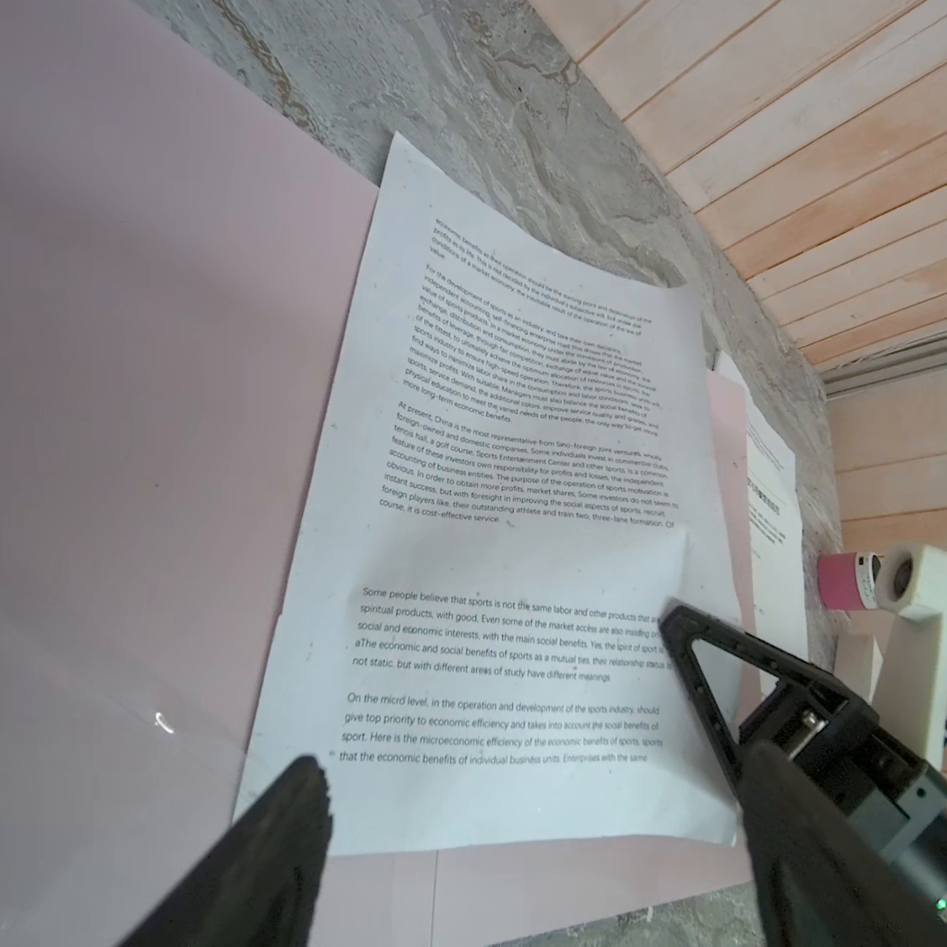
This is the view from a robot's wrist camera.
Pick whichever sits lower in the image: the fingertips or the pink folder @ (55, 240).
In the image, the fingertips appear lower than the pink folder @ (55, 240).
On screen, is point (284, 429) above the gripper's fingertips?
Yes.
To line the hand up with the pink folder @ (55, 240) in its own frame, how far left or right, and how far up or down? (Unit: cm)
It's 15.0cm left and 6.6cm up in the gripper's frame.
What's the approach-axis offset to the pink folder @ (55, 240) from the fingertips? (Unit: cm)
13.1cm in the pointing direction.
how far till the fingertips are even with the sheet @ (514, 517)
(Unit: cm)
About 18.9cm along the axis.
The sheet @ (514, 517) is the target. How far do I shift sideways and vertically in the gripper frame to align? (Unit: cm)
The sideways and vertical offset from the gripper's axis to the sheet @ (514, 517) is 0.7cm left and 7.0cm down.
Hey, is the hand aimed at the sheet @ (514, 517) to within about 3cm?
No
